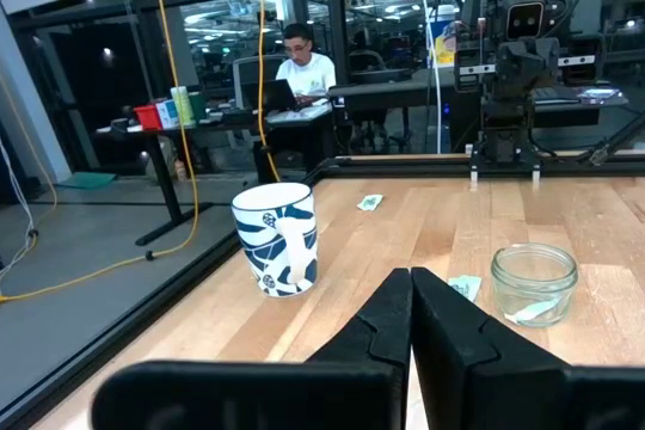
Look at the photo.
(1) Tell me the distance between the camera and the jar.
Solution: About 0.376 metres from the camera.
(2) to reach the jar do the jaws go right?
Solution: yep
